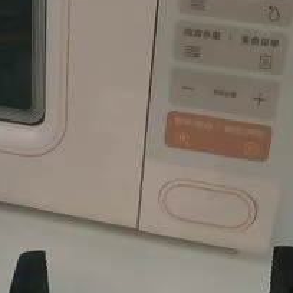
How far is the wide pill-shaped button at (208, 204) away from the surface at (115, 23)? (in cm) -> 12.1 cm
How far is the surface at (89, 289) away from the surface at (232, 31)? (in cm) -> 16.7 cm
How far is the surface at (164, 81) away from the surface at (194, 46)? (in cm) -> 2.6 cm
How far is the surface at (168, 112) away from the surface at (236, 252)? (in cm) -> 11.3 cm
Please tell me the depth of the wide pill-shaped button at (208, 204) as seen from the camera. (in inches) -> 13.6 in
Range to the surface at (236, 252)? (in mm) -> 377 mm
